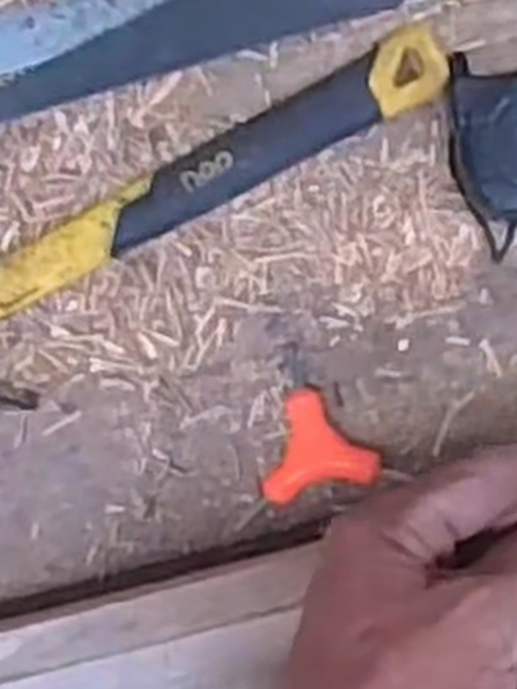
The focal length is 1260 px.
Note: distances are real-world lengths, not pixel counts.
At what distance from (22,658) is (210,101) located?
30.5cm

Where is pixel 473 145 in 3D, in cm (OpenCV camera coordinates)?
(10.9, -10.0, 63.3)

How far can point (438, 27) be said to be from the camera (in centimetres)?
67.2

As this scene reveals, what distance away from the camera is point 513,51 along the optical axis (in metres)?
0.67

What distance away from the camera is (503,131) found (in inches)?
24.61

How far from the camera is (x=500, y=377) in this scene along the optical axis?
25.87 inches

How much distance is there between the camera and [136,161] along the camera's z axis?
0.68 m

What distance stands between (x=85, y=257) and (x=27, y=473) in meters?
0.12

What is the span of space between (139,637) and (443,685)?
11.86 inches

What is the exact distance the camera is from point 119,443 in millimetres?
672

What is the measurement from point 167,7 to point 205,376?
0.20 meters

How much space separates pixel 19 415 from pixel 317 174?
0.672ft

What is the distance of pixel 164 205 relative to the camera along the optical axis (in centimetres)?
65.3

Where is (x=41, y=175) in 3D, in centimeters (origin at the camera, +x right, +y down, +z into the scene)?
(-11.6, -9.0, 68.0)

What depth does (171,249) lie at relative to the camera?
67.2cm

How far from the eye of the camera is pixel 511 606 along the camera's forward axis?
14.47 inches

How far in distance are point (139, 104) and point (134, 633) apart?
0.912 ft

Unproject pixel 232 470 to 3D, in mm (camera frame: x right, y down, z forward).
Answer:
(-14, 67, 666)
